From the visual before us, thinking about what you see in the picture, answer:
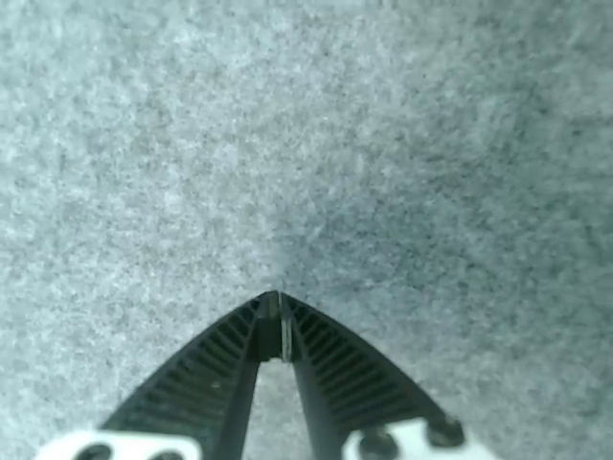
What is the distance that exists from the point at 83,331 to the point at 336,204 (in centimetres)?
8.9

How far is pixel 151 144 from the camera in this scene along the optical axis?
12.2 centimetres

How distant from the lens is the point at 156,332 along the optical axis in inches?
5.29

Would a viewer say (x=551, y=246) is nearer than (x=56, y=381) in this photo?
Yes

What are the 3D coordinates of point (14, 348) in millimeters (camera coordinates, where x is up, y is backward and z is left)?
(-38, -141, 95)

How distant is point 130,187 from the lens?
126 mm

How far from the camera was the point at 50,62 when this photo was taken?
12.0 cm

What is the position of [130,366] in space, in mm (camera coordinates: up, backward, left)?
(-43, -138, 55)

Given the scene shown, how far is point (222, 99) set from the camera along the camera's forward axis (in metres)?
0.12

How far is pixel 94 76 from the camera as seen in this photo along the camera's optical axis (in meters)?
0.12

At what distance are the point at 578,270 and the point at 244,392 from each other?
0.09 metres

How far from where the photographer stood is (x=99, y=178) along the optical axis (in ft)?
0.41

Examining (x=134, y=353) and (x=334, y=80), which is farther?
(x=134, y=353)

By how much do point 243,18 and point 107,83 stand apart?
42 mm

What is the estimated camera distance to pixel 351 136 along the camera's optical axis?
4.57 inches

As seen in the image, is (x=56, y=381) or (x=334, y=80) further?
(x=56, y=381)

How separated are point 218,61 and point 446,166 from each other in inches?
2.62

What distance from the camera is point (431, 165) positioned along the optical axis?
0.379 ft

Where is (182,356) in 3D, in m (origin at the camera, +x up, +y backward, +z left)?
(-0.029, -0.100, 0.028)

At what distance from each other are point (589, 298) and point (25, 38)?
0.17 metres
